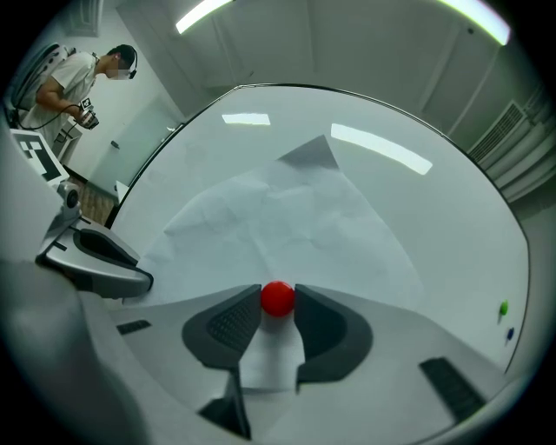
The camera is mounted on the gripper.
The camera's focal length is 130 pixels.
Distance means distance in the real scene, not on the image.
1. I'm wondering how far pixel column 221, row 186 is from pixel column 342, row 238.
Approximately 15.2 centimetres.
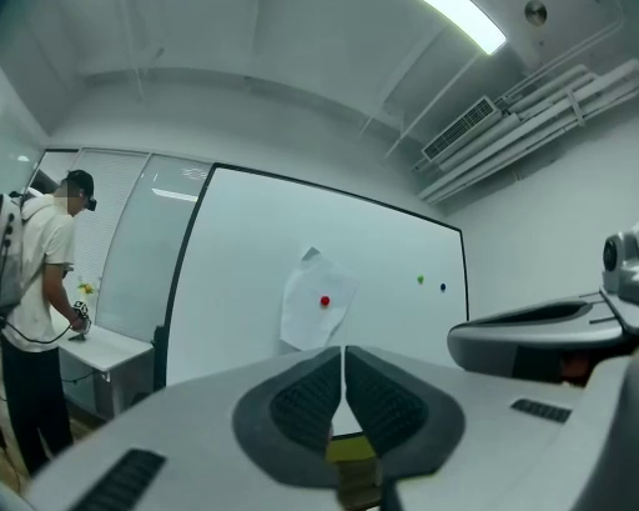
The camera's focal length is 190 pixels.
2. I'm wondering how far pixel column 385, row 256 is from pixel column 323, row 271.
Approximately 24.9 centimetres.
